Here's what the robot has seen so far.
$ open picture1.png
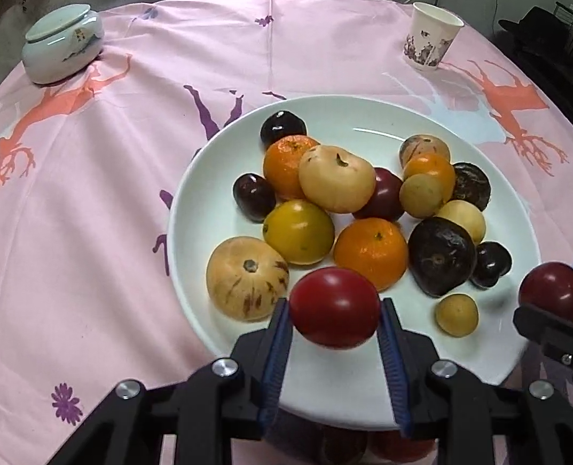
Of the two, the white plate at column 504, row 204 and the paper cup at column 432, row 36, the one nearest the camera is the white plate.
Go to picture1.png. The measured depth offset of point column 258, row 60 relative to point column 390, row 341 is 268 mm.
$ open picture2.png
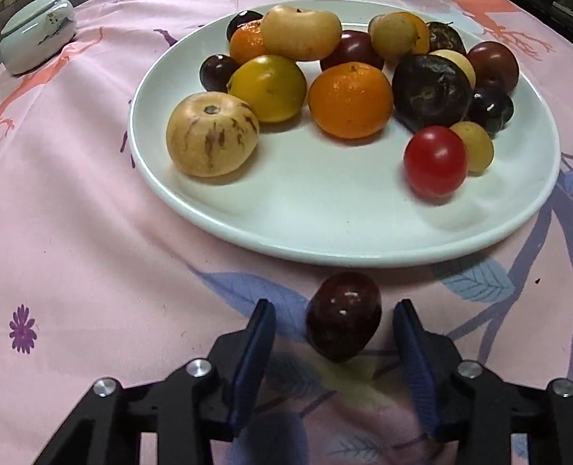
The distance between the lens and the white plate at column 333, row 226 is 141 mm.
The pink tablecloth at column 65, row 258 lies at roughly 149 mm from the camera.
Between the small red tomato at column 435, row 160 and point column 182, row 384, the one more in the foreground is point column 182, row 384.
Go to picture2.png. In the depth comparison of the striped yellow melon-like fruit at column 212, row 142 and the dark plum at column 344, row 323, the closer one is the dark plum.
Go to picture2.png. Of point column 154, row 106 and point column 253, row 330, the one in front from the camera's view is point column 253, row 330.
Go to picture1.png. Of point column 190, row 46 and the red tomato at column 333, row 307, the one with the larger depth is point column 190, row 46.
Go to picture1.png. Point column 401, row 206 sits 203 mm from the camera.
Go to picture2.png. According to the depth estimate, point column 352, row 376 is 112 mm from the camera.
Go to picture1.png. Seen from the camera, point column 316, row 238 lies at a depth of 186 mm.
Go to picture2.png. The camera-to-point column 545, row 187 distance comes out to 111 mm.
